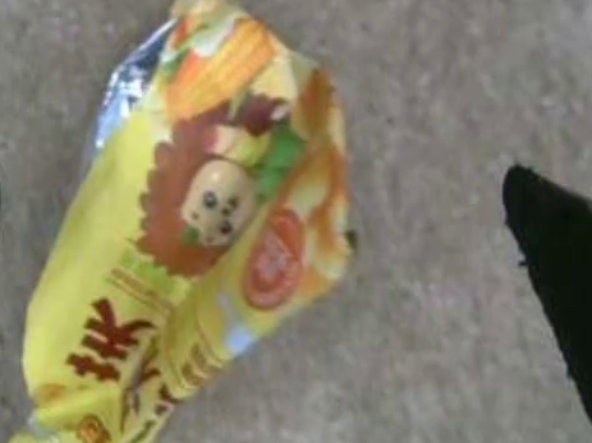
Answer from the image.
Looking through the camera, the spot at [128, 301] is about 5.4 in away.
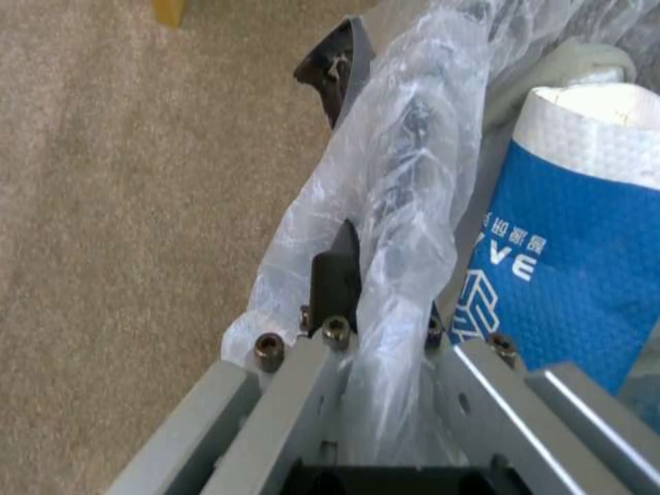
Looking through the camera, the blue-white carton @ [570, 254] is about 5.5 in away.
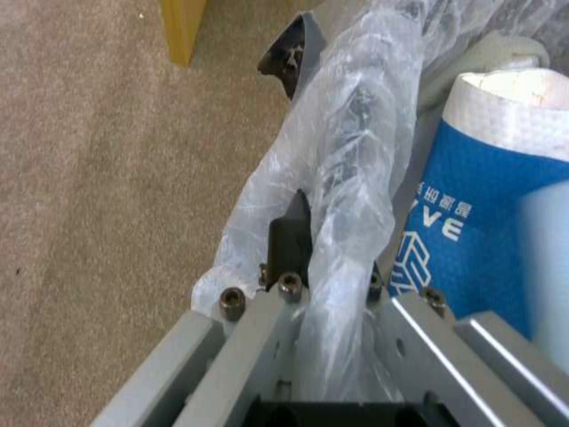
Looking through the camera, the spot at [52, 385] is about 11.8 in away.
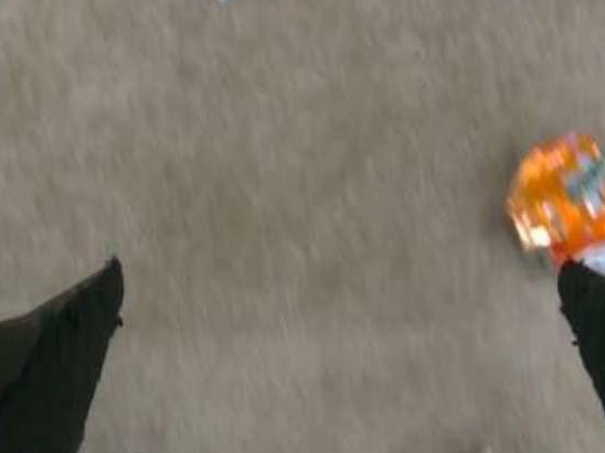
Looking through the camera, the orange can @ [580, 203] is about 14.0 in away.
